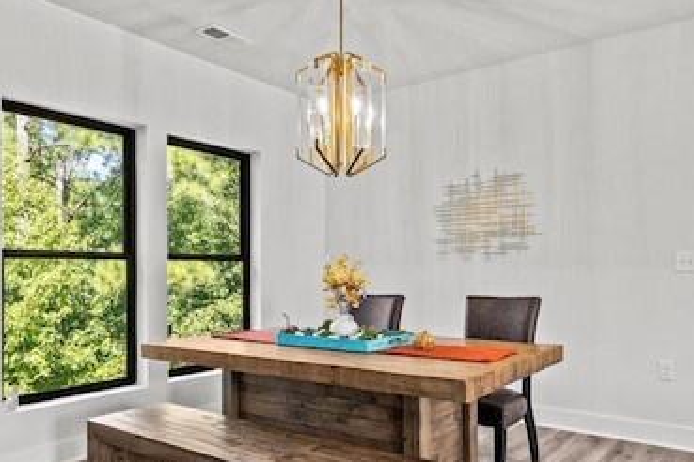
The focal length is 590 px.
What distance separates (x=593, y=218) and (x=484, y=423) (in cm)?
181

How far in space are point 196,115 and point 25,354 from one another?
6.41 feet

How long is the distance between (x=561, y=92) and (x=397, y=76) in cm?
128

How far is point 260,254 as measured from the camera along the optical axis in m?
4.83

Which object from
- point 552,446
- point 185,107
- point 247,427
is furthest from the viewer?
point 185,107

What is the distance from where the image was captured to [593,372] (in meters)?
3.88

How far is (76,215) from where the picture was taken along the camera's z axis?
12.2ft

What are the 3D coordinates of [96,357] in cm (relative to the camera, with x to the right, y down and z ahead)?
(-157, 81, 375)

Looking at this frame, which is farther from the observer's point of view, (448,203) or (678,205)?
(448,203)

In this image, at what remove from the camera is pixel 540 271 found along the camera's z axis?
4.17m

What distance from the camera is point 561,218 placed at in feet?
13.5

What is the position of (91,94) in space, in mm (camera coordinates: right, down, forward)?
(-1533, -810, 3722)

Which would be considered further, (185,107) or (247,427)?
(185,107)

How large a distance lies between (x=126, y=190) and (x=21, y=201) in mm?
674

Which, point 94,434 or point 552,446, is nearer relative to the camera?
point 94,434

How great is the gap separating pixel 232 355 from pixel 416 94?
303 centimetres

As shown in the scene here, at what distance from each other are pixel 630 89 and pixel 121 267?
11.6 feet

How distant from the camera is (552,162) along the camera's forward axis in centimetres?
417

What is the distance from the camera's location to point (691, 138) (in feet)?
11.8

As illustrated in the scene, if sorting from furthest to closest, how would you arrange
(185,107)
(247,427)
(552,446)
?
(185,107) → (552,446) → (247,427)

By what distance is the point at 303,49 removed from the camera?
165 inches

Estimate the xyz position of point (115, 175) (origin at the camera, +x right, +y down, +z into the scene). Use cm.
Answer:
(-150, -35, 398)

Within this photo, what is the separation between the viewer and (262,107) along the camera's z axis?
4.91 metres
